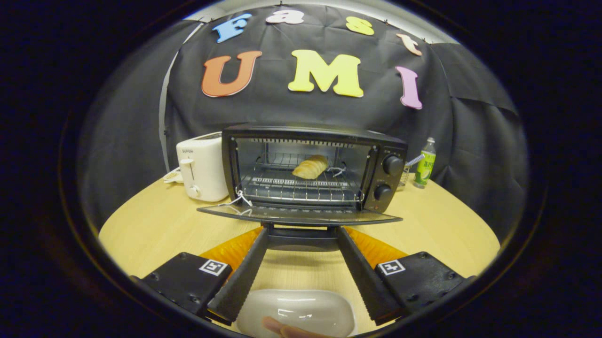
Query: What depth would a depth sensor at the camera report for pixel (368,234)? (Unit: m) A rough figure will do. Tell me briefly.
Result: The depth is 0.26 metres.
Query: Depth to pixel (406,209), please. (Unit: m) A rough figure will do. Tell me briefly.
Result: Depth: 0.34 metres.
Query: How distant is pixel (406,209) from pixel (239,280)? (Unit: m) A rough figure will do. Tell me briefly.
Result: Best guess: 0.41 metres.
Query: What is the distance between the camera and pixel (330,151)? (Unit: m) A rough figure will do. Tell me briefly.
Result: About 0.44 metres from the camera.
